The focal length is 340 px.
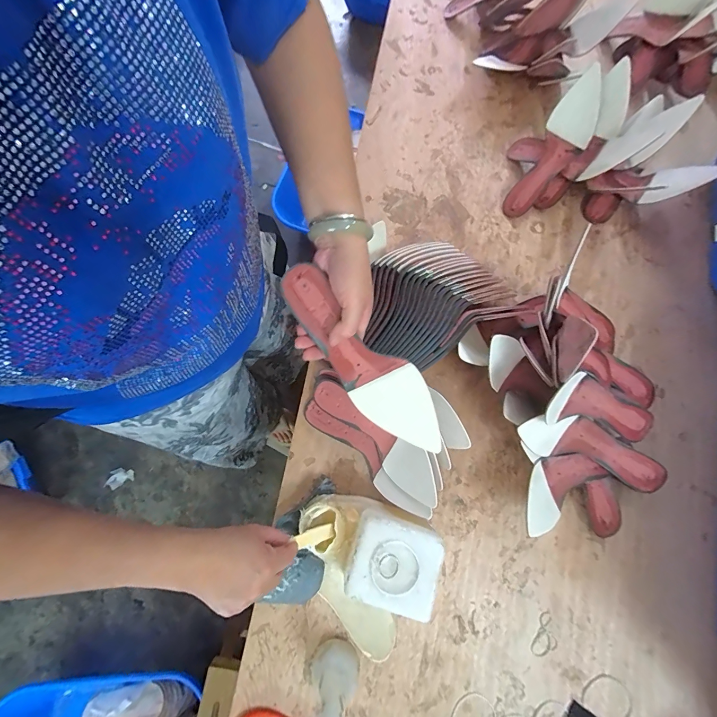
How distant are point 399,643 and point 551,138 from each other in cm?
95.7

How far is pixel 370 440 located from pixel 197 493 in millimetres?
980

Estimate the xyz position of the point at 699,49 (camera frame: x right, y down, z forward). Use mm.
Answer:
(761, -690, 769)

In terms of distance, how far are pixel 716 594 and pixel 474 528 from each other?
1.281 feet

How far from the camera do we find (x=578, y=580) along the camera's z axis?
55.6 cm

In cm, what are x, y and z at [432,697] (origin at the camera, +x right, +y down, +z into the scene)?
(11.0, 50.2, 51.1)

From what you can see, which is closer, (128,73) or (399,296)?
(128,73)

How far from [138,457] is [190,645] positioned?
642 millimetres

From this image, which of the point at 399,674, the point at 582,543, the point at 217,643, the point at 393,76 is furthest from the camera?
the point at 217,643

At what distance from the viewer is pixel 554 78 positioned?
0.76 metres

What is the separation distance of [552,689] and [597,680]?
0.07 m

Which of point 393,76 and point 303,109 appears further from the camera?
point 393,76

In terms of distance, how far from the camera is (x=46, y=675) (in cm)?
108.4

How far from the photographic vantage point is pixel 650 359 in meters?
0.66

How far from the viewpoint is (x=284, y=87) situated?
333mm

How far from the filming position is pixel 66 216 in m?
0.17

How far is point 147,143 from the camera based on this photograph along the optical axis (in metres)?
0.19

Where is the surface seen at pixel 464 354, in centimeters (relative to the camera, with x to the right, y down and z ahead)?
(17.5, -0.7, 56.8)

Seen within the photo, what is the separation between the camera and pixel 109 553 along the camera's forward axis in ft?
1.05

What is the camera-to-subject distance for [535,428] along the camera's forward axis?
1.695ft

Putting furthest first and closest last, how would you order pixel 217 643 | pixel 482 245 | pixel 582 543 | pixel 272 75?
1. pixel 217 643
2. pixel 482 245
3. pixel 582 543
4. pixel 272 75

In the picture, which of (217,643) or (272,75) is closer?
(272,75)

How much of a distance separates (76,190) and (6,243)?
0.04 metres
